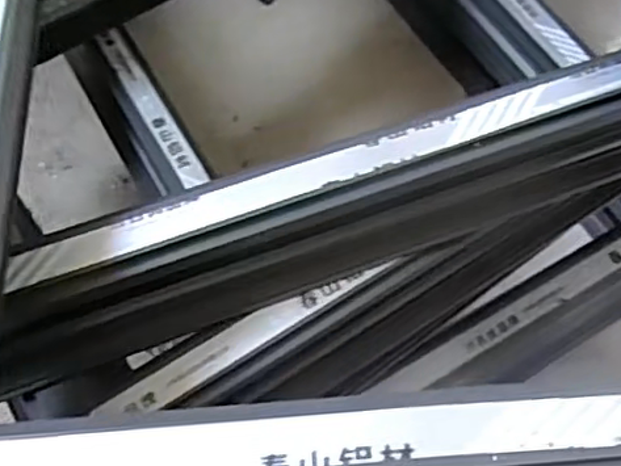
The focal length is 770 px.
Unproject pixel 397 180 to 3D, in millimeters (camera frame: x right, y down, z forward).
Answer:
(61, -37, 534)

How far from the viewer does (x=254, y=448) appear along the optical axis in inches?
14.60

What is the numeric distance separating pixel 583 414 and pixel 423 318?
0.29 meters

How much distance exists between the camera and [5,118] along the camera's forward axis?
1.482ft

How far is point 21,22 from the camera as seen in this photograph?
485mm

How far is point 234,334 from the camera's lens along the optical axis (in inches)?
21.59

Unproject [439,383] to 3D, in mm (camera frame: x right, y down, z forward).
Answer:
(117, 135, 701)

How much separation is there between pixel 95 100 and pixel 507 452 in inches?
27.60

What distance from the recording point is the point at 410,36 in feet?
4.03

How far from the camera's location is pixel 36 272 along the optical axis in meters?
0.49

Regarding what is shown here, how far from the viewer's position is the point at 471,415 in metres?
0.39

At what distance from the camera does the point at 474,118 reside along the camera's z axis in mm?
538

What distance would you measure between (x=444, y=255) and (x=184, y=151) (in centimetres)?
32.4

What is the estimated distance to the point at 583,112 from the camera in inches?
22.25

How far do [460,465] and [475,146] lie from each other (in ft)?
0.83

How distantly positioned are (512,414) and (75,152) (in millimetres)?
862

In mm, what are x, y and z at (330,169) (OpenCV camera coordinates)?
(14, -44, 525)
